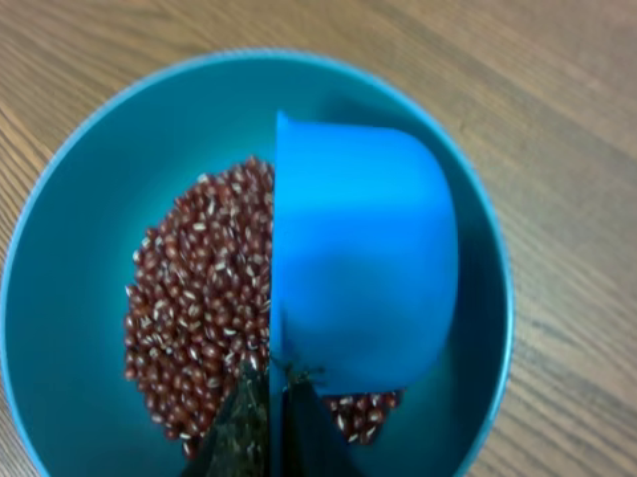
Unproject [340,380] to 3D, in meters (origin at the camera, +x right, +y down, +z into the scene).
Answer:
(0.005, 0.035, 0.106)

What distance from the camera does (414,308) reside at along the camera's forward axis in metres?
0.103

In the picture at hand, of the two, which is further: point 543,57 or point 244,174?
point 543,57

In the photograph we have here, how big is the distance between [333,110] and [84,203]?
0.350ft

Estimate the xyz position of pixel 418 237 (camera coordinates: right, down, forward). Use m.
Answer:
(0.023, 0.000, 0.104)

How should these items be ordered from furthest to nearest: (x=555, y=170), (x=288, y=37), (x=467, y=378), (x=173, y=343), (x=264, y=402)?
(x=288, y=37) → (x=555, y=170) → (x=173, y=343) → (x=467, y=378) → (x=264, y=402)

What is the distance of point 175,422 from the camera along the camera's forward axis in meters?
0.175

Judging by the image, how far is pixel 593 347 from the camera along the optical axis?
0.220 meters

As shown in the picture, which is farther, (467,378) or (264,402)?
(467,378)

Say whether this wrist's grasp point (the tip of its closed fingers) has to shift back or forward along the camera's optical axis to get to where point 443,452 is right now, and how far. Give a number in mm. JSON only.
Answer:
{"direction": "forward", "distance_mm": 39}

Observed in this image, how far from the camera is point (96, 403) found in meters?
0.163

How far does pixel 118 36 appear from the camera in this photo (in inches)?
10.96

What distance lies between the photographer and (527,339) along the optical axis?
22.3 cm

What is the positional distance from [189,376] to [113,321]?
0.044 m

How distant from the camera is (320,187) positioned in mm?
99

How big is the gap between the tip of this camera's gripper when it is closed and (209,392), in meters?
0.096

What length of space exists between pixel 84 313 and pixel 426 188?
14.8 cm

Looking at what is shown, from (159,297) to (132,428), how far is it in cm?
5.5

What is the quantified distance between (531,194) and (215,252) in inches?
6.61

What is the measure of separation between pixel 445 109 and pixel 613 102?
87 mm

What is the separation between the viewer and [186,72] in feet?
0.500

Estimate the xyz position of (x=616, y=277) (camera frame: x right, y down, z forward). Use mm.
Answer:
(148, 20, 225)

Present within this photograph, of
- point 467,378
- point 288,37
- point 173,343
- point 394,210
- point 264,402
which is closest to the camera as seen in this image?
point 264,402

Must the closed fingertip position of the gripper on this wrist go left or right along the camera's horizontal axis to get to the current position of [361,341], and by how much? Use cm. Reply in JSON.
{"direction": "right", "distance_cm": 1.8}

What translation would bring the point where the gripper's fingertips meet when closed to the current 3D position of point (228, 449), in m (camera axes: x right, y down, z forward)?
(-0.005, -0.005, -0.035)

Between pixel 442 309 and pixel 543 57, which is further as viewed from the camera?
pixel 543 57

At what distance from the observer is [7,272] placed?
144mm
